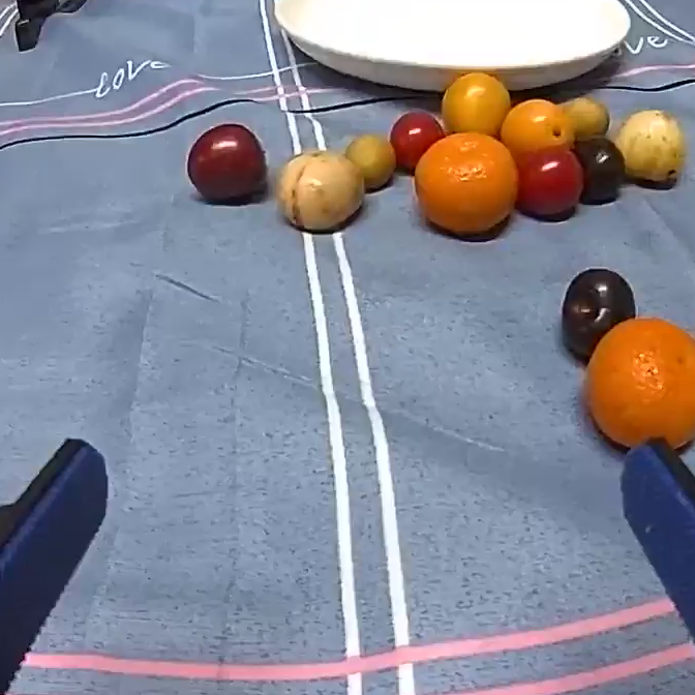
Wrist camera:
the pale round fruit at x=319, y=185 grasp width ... 4 centimeters
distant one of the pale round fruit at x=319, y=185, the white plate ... the white plate
